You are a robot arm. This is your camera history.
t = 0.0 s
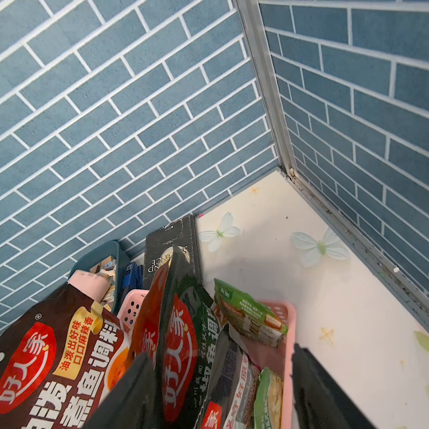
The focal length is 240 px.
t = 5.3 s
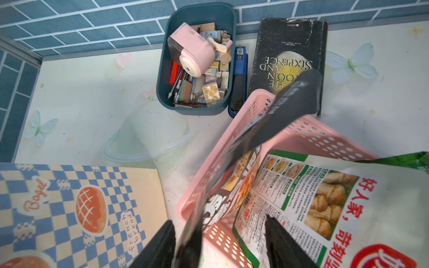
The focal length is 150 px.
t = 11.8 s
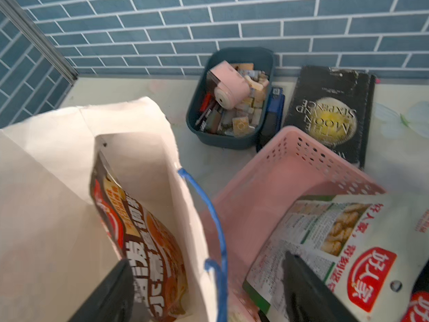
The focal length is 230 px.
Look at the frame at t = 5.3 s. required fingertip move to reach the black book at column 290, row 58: Right: 163 mm / up: 89 mm / forward: 318 mm.
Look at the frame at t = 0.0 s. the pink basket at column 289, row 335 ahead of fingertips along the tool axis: 167 mm.
